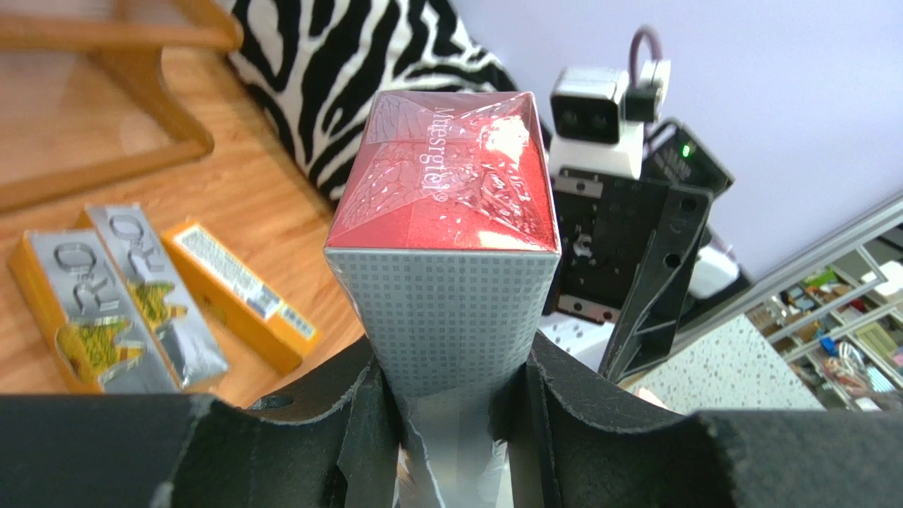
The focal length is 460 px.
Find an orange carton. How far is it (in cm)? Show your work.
Position in the image: (238, 296)
Edges: (165, 232), (303, 358)
Size in the image = sqrt((303 - 165)^2 + (358 - 232)^2) = 187 px
Real size: about 18.1 cm
Distance from the camera = focal length * real size / size in the image = 460 * 18.1 / 187 = 44.5 cm
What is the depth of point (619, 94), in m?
0.263
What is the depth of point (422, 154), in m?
0.086
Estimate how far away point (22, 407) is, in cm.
3.3
